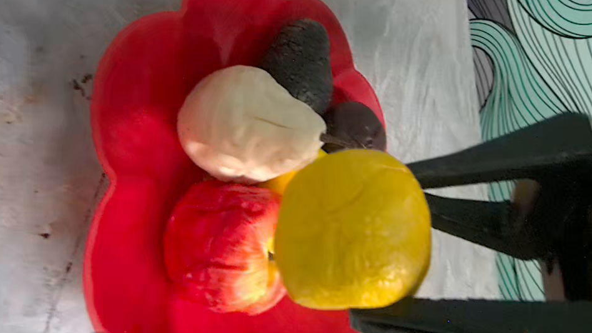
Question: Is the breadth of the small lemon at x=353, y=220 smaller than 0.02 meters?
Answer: No.

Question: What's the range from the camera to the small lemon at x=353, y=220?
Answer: 0.120 meters.

